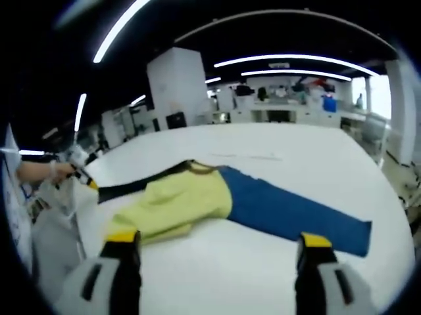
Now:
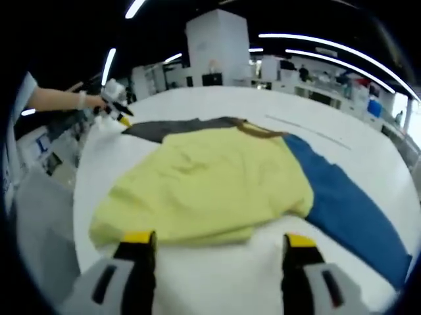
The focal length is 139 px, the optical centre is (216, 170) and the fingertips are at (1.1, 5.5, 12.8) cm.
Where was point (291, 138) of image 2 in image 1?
[225, 169]
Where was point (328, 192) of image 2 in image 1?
[247, 199]
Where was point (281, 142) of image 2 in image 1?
[217, 173]
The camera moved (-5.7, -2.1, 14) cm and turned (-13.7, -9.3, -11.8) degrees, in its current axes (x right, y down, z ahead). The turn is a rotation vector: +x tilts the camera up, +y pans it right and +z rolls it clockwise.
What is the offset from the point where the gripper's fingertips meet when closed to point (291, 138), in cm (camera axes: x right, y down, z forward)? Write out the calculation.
Same point in image 1: (225, 169)
Lens distortion: too large to triangulate
Depth ≈ 26.5 cm
Right of the camera ≈ 16.2 cm
Down from the camera ≈ -7.0 cm
From the fingertips = (right, down, depth) − fingertips = (16.2, -7.0, 26.5) − (1.1, 5.5, 12.8) = (15.1, -12.5, 13.7) cm
Between the fingers? no
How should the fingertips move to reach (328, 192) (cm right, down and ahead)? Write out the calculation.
Same point in image 1: (247, 199)
Lens distortion: too large to triangulate
Depth ≈ 15.5 cm
Right of the camera ≈ 16.7 cm
Down from the camera ≈ 3.3 cm
From the fingertips = (right, down, depth) − fingertips = (16.7, 3.3, 15.5) − (1.1, 5.5, 12.8) = (15.6, -2.2, 2.7) cm
Between the fingers? no
